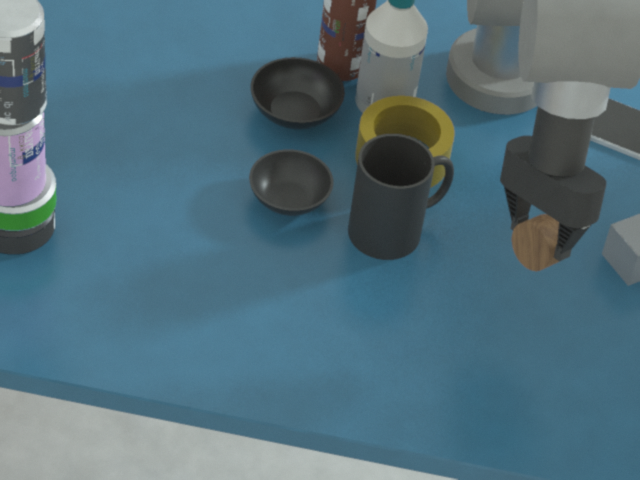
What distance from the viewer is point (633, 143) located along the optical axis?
6.797ft

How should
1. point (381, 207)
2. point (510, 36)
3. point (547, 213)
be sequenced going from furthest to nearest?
point (510, 36) > point (381, 207) > point (547, 213)

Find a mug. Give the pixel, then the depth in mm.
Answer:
(390,208), 1867 mm

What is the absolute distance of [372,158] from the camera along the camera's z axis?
1.911 metres

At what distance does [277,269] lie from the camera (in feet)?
6.247

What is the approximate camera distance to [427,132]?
203.8 centimetres

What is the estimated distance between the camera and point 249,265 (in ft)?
6.248

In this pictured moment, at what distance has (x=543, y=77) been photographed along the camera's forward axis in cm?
164.7

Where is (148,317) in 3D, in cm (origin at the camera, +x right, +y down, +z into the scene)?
(-17.6, 8.0, 184.4)

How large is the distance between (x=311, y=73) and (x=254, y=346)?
1.306ft

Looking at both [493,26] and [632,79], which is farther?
[493,26]

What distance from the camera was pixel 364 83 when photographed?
2.048 meters

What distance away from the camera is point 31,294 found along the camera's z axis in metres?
1.851

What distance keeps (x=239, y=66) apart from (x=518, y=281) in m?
0.438

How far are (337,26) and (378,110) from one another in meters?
0.113

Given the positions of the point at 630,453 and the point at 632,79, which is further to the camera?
the point at 630,453

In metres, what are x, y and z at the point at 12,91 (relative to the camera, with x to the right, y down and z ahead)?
(-0.295, -0.142, 1.721)

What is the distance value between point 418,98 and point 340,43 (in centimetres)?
11.3
